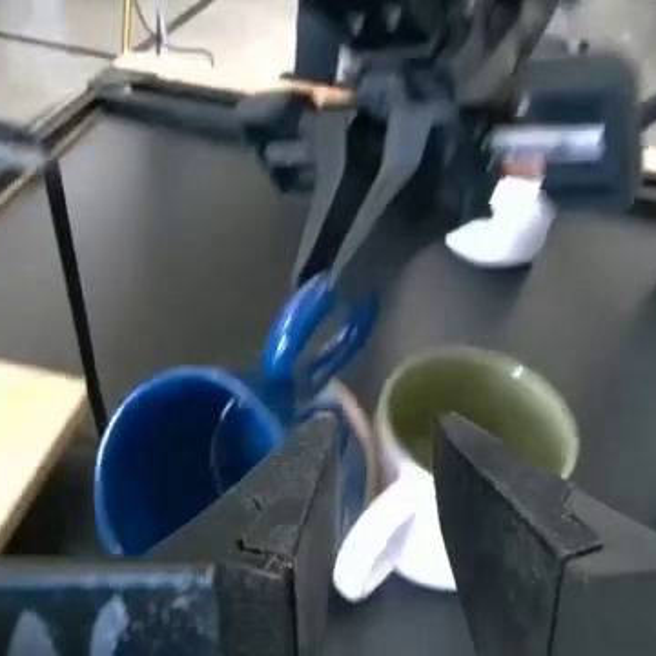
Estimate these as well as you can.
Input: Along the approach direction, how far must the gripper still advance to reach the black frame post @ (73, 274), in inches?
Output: About 7.0 in.
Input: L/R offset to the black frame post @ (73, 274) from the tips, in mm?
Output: Left: 135 mm.
